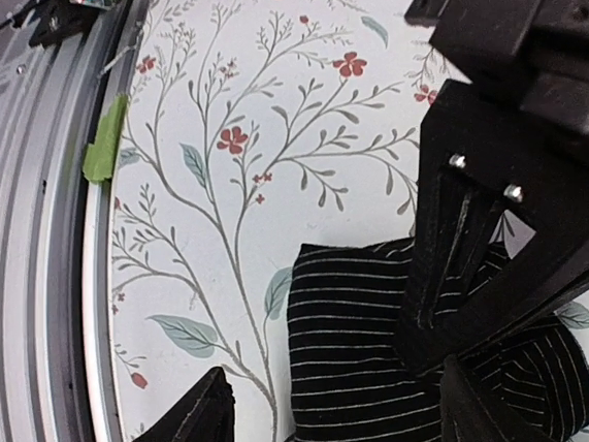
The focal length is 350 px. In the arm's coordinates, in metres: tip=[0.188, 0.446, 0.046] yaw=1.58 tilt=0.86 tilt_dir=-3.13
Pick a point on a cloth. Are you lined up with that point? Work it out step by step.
Cloth: at (356, 401)
Going straight down, the gripper lands at: (336, 378)
Gap right in the picture ≈ 0.006 m
Gap up in the picture ≈ -0.008 m
Picture right, in the arm's axes = (cos(yaw), sin(yaw)) = (cos(1.58), sin(1.58)) = (-0.009, 1.000)
Picture up, in the arm's axes = (-sin(yaw), cos(yaw)) = (-1.000, -0.009)
Move = gap right × picture right + gap up × picture up = 0.006 × (-0.009, 1.000) + (-0.008) × (-1.000, -0.009) = (0.008, 0.006) m
New position = tip + move = (0.188, 0.446) + (0.008, 0.006) = (0.196, 0.452) m
Distance to move = √(0.008² + 0.006²) = 0.010 m
Lined up (within 0.02 m)? 0.010 < 0.02, so yes
